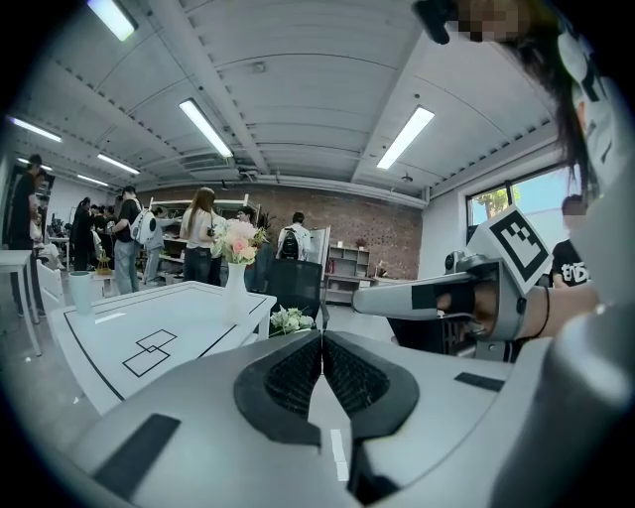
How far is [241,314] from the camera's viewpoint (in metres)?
0.433

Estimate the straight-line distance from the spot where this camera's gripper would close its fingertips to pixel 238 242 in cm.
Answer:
37.8

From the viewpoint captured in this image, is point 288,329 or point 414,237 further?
point 414,237

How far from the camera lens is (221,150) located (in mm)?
1772

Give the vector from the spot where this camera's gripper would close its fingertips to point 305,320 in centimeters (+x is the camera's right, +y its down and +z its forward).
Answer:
(-12.0, 46.3, 101.2)

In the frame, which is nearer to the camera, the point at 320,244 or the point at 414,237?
the point at 320,244

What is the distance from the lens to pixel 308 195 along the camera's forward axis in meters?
3.133

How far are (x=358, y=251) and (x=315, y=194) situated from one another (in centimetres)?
154.9

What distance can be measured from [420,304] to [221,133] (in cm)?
316.6

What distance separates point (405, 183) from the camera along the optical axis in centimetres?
284.1

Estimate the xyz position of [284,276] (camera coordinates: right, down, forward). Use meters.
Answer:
(-0.306, 0.182, 1.280)

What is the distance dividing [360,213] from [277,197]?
1.866 m

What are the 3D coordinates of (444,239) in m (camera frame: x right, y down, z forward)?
(2.513, -0.321, 2.510)

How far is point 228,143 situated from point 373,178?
2.953 m

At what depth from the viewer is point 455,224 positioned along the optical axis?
221.1 cm

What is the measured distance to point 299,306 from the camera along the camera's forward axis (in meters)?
1.236

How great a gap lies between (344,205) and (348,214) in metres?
0.217

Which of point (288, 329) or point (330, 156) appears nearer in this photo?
point (288, 329)

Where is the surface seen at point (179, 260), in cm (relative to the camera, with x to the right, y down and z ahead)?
(-290.0, 10.3, 243.4)

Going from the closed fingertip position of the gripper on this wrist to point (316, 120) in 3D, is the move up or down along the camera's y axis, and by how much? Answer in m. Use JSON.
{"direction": "up", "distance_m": 1.892}

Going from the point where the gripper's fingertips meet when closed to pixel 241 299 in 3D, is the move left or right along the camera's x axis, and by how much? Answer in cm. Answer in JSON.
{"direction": "left", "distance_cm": 25.3}

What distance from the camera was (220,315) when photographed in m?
0.482

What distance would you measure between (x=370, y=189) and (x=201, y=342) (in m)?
3.181

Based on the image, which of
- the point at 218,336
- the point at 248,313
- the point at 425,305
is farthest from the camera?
the point at 248,313

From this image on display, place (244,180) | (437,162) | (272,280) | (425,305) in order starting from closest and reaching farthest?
(425,305) < (272,280) < (437,162) < (244,180)

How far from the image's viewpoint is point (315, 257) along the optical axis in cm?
228.3

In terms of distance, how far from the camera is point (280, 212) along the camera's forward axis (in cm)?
310.6
